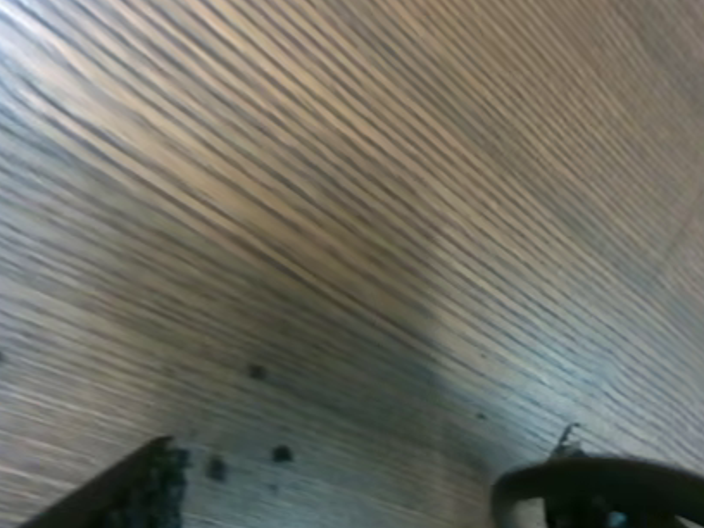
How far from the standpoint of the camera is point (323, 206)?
11.7 centimetres

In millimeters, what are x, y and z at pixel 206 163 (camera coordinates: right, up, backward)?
(-27, 19, -107)

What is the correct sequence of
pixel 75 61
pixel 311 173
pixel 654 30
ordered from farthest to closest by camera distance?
pixel 654 30 → pixel 311 173 → pixel 75 61

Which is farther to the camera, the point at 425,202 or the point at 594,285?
the point at 594,285

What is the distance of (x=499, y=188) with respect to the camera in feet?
0.442

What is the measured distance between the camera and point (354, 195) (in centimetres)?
12.0

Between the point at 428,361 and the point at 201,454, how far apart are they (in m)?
0.056

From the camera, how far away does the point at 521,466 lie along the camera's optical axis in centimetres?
15.6

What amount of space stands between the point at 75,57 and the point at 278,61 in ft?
0.115

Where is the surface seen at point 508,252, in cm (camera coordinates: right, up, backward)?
(3.9, 0.3, -13.9)

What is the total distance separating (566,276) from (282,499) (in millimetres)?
92

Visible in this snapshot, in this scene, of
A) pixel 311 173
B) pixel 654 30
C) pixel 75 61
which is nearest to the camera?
pixel 75 61

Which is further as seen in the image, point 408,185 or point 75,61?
point 408,185

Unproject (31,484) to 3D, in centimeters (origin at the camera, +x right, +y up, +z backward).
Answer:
(-5.9, -4.1, -10.5)

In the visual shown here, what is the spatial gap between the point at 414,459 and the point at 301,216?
6.9 centimetres

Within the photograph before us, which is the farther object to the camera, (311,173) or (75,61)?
(311,173)

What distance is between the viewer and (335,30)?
0.367 ft

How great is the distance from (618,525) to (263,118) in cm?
8.9

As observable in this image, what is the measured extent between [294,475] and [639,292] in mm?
112

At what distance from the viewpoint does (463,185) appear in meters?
0.130

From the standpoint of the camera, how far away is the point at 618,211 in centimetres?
15.2

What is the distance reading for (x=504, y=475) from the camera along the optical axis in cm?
15.3

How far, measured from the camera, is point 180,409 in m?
0.113
